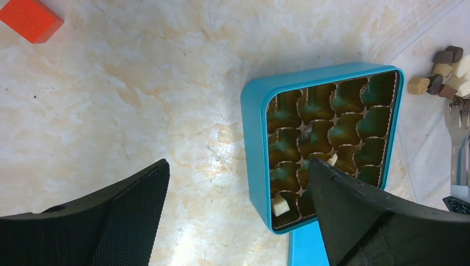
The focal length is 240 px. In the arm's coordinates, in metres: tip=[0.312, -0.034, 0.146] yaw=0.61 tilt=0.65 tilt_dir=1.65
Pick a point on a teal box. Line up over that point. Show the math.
Teal box: at (255, 144)
Spot straight below the gripper: (196, 115)
Error right in the picture ~ 0.056 m
Error up in the picture ~ -0.028 m
Picture right, in the arm's axes = (cos(yaw), sin(yaw)) = (cos(0.61), sin(0.61)) = (0.820, 0.573)
Picture up, in the arm's axes = (-sin(yaw), cos(yaw)) = (-0.573, 0.820)
Move = error right * picture right + error up * picture up = 0.056 * (0.820, 0.573) + (-0.028) * (-0.573, 0.820) = (0.062, 0.009) m
New position = tip + move = (0.312, -0.034) + (0.062, 0.009) = (0.374, -0.025) m
Length of the move = sqrt(0.062**2 + 0.009**2) = 0.063 m
Lined up to begin with (within 0.02 m)? 0.063 >= 0.02, so no
